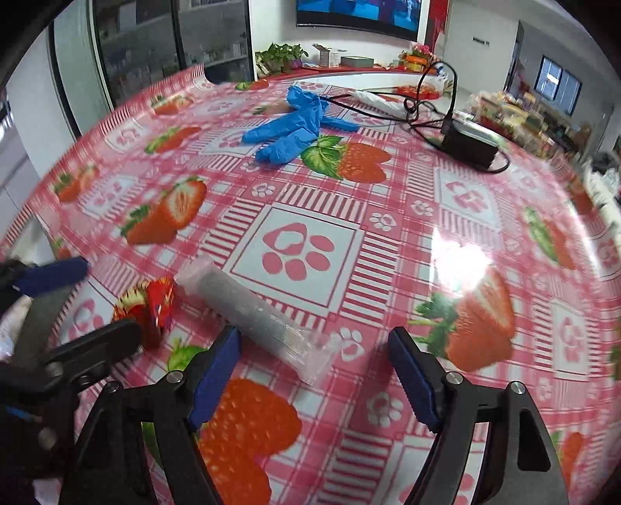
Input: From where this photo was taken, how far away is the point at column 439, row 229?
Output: 0.165 m
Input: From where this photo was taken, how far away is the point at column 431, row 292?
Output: 0.136 m
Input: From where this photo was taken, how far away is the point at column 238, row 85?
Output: 0.384 m
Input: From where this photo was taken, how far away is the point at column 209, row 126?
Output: 0.273 m
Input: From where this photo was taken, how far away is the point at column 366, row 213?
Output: 0.172 m
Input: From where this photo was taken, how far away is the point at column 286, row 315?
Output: 0.126 m
